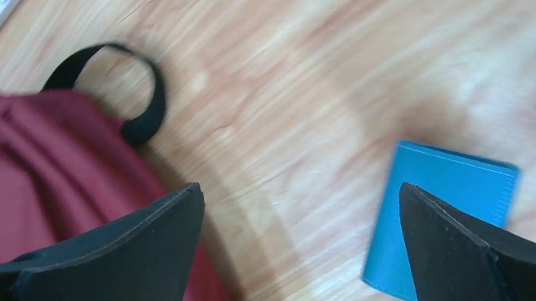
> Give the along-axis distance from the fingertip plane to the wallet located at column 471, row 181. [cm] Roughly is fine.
That'd be 4 cm.
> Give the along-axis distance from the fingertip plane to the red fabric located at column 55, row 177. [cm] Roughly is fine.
That'd be 7 cm.
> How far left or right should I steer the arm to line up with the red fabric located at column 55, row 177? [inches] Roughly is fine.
Close to 7 in left.
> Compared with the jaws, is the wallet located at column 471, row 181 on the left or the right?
For the wallet located at column 471, row 181, it's right.
